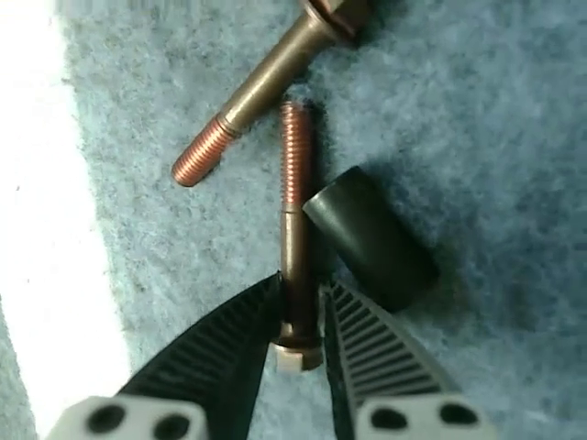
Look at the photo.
Depth of the copper bolt from the viewer? A rough figure will do. Spell it out.
Answer:
one hundred fourteen millimetres
Please report the distance between the lens and the black sleeve. A rough figure will do. Spell it out.
Answer:
one hundred one millimetres
Any idea how wide the black sleeve is? A rough figure will do. Spell it out.
Answer:
eighteen millimetres
Not the pixel distance, the real one: how far is the copper bolt @ (297,192) from the black sleeve @ (371,238)? A rough figure will do. Spell it out.
Answer:
twenty-six millimetres
What's the physical length of the black sleeve? A rough figure will do. Spell it out.
Answer:
thirty-five millimetres
